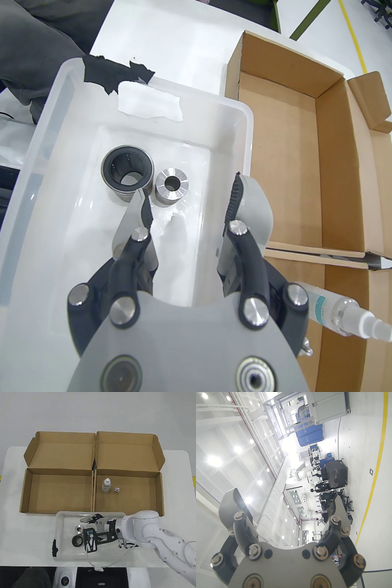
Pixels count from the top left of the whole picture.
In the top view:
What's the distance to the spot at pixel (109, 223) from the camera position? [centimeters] 23.2 cm.
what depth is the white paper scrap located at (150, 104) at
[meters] 0.202 m.
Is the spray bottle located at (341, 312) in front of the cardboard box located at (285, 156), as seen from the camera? Yes.
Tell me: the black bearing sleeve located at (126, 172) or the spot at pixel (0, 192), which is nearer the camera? The black bearing sleeve located at (126, 172).
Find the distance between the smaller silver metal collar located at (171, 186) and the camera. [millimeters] 225 mm.
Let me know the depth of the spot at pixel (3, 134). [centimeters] 41.0 cm.
